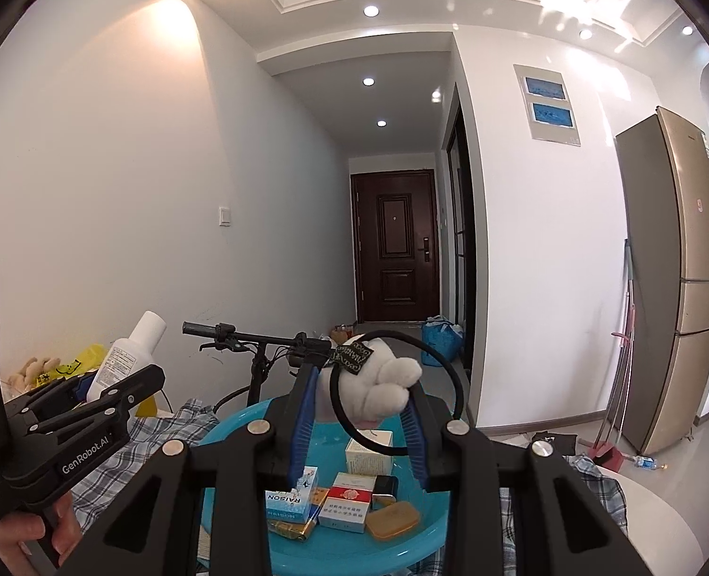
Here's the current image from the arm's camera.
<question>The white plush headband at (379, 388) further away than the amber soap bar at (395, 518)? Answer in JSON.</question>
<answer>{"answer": false}</answer>
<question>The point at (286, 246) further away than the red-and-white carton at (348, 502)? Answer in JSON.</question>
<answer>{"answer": true}</answer>
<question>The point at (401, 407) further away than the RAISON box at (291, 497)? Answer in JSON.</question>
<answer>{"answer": false}</answer>
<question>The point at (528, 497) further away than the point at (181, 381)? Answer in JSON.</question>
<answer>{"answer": false}</answer>
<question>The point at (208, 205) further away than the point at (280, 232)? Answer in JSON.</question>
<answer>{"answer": false}</answer>
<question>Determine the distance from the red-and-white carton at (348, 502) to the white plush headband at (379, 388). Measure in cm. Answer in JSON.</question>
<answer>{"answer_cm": 29.1}</answer>
